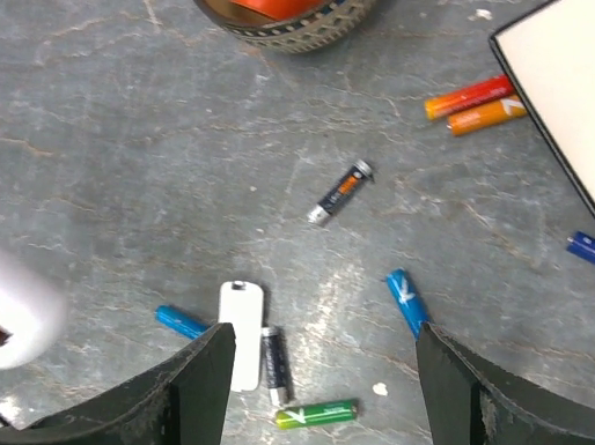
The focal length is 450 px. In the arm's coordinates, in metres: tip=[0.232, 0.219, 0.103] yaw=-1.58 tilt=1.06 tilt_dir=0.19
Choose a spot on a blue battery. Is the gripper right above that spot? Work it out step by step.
Blue battery: at (413, 309)
Going straight down, the gripper lands at: (382, 336)
Error right in the picture ≈ 0.018 m
Error up in the picture ≈ 0.012 m
Picture right, in the arm's axes = (cos(yaw), sin(yaw)) = (cos(-1.58), sin(-1.58)) = (-0.009, -1.000)
Picture up, in the arm's axes = (-sin(yaw), cos(yaw)) = (1.000, -0.009)
Move = error right × picture right + error up × picture up = 0.018 × (-0.009, -1.000) + 0.012 × (1.000, -0.009) = (0.012, -0.018) m
New position = tip + move = (0.232, 0.219) + (0.012, -0.018) = (0.244, 0.201) m
Distance to move = √(0.012² + (-0.018)²) = 0.022 m
Lined up (within 0.02 m)? 0.022 ≥ 0.02, so no
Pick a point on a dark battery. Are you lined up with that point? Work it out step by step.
Dark battery: at (274, 355)
Going straight down, the gripper lands at: (382, 336)
Error right in the picture ≈ -0.058 m
Error up in the picture ≈ -0.011 m
Picture right, in the arm's axes = (cos(yaw), sin(yaw)) = (cos(-1.58), sin(-1.58)) = (-0.009, -1.000)
Picture up, in the arm's axes = (-sin(yaw), cos(yaw)) = (1.000, -0.009)
Move = error right × picture right + error up × picture up = -0.058 × (-0.009, -1.000) + (-0.011) × (1.000, -0.009) = (-0.010, 0.058) m
New position = tip + move = (0.232, 0.219) + (-0.010, 0.058) = (0.222, 0.277) m
Distance to move = √((-0.010)² + 0.058²) = 0.059 m
Lined up (within 0.02 m)? 0.059 ≥ 0.02, so no
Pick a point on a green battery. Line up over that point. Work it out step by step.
Green battery: at (340, 410)
Going straight down, the gripper lands at: (382, 336)
Error right in the picture ≈ -0.021 m
Error up in the picture ≈ -0.038 m
Picture right, in the arm's axes = (cos(yaw), sin(yaw)) = (cos(-1.58), sin(-1.58)) = (-0.009, -1.000)
Picture up, in the arm's axes = (-sin(yaw), cos(yaw)) = (1.000, -0.009)
Move = error right × picture right + error up × picture up = -0.021 × (-0.009, -1.000) + (-0.038) × (1.000, -0.009) = (-0.038, 0.021) m
New position = tip + move = (0.232, 0.219) + (-0.038, 0.021) = (0.194, 0.240) m
Distance to move = √((-0.038)² + 0.021²) = 0.043 m
Lined up before the move (within 0.02 m)? 0.043 ≥ 0.02, so no
